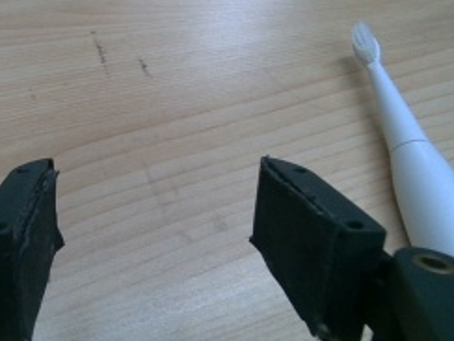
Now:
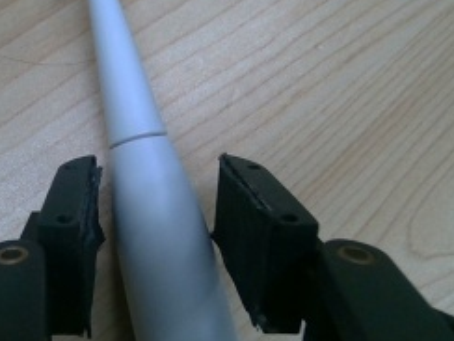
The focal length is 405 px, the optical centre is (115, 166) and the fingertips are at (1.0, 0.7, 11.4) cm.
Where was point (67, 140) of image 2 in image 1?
[353, 151]
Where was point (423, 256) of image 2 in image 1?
out of view
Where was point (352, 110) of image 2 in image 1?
out of view
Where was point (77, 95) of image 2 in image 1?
[357, 131]
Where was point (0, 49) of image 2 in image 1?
[309, 101]
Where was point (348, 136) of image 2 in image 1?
out of view
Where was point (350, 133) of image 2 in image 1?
out of view
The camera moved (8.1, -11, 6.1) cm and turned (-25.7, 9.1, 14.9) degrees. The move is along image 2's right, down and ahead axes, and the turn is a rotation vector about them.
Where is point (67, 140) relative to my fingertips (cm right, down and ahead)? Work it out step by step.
In image 1: (353, 151)
Lens distortion: small
With the camera's turn undone = (353, 151) rotated by (25.7, -9.1, -14.9) degrees = (266, -98)
Parallax in y = -98 − 140 = -238 px
Pixels from centre = -98 − 166 = -264 px
Depth = (focal length × move down − pixels from centre × move ahead) / parallax = (405 × (-11) − (-264) × 6.1) / (-238) = (-4455 − (-1610.4)) / (-238) = -2844.6 / (-238) = 12.0 cm
Right of the camera = (x − centre x) × depth / focal length = (67 − 115) × 12.0 / 405 = -1.4 cm
Down from the camera = (y − centre y) × depth / focal length = (140 − 166) × 12.0 / 405 = -0.8 cm
From the fingertips = (right, down, depth) − fingertips = (-1.4, -0.8, 12.0) − (1.0, 0.7, 11.4) = (-2.4, -1.5, 0.6) cm
Would the fingertips close on that exact spot? maybe
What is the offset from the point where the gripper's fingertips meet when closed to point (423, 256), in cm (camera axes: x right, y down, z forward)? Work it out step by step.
In image 1: out of view, so can't triangulate
Estimated depth ≈ 11.9 cm
Right of the camera = (x − centre x) × depth / focal length = (423 − 115) × 11.9 / 405 = 9.0 cm
Down from the camera = (y − centre y) × depth / focal length = (256 − 166) × 11.9 / 405 = 2.6 cm
From the fingertips = (right, down, depth) − fingertips = (9.0, 2.6, 11.9) − (1.0, 0.7, 11.4) = (8.0, 1.9, 0.5) cm
Would the fingertips close on that exact spot? no
